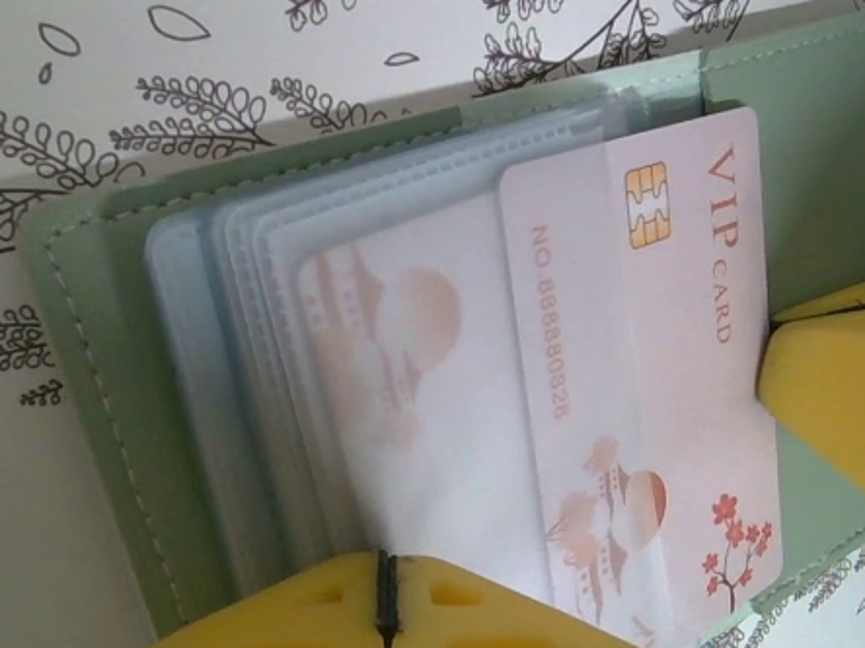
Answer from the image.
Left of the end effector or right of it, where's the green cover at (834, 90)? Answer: right
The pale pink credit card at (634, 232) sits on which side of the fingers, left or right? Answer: right
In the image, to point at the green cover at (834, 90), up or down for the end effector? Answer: up
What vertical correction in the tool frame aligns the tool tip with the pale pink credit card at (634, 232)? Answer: 3.5 cm up
